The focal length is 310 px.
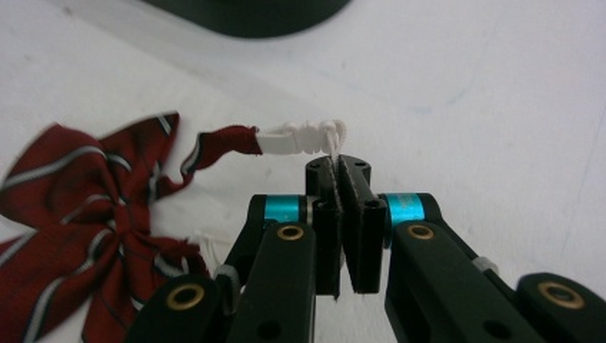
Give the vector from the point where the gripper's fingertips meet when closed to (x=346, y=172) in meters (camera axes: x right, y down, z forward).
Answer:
(0.005, -0.006, -0.016)

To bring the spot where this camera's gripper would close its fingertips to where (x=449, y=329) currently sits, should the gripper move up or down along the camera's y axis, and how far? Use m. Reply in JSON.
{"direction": "down", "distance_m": 0.017}

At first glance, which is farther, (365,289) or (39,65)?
(39,65)

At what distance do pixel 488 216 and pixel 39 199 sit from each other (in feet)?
0.785

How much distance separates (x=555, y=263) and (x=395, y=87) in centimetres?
12.4

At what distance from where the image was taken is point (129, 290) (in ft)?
0.486

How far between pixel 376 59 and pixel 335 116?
5.2 cm

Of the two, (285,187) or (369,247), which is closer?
(369,247)

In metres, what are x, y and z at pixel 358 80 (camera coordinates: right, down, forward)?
(0.036, -0.058, 0.199)

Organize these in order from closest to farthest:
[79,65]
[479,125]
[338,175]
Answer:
[338,175], [479,125], [79,65]

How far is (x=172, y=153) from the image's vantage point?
18.6cm

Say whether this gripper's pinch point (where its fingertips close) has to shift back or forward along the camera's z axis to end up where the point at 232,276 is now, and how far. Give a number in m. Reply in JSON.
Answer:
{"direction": "back", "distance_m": 0.049}

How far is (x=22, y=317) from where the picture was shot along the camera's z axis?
143 millimetres

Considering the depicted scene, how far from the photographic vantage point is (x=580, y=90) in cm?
18.4

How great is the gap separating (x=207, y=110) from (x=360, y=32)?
0.118 m

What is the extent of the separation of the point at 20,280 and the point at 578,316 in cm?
20.6

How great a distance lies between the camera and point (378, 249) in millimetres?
78

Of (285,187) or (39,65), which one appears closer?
(285,187)

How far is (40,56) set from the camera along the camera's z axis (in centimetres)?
22.6

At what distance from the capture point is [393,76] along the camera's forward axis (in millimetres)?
198

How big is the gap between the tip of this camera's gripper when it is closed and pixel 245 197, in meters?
0.073

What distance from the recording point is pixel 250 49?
0.707 feet

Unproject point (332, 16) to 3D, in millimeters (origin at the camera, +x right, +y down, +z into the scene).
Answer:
(21, -111, 222)

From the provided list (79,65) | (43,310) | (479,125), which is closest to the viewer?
(43,310)

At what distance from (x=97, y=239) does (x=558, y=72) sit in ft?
0.918

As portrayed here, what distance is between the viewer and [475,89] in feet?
0.624

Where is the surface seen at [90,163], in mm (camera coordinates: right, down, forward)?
(-115, -4, 168)
